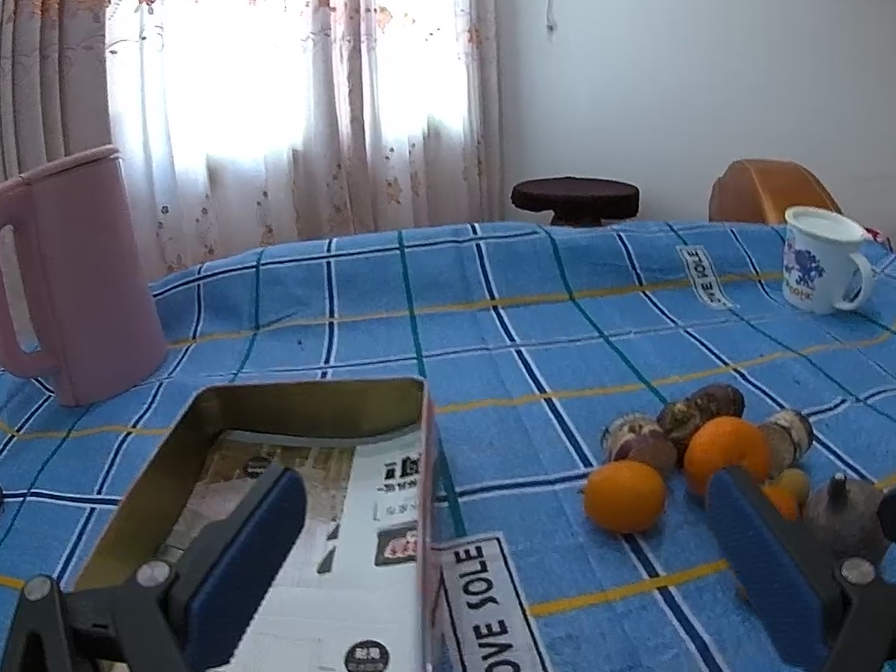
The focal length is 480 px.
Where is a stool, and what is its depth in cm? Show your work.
Location: (574, 199)
Edge pixels: (511, 201), (639, 201)
Apparent span = 639 - 511 = 128 px
Physical span ≈ 58.5 cm
Distance = focal length × physical span / apparent span = 480 × 58.5 / 128 = 219.4 cm
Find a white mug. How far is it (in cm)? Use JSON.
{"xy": [822, 270], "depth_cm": 42.1}
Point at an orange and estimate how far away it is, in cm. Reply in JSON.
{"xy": [625, 497], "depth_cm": 20.6}
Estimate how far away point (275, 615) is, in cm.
16.7
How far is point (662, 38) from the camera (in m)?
2.078
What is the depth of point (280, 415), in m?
0.273
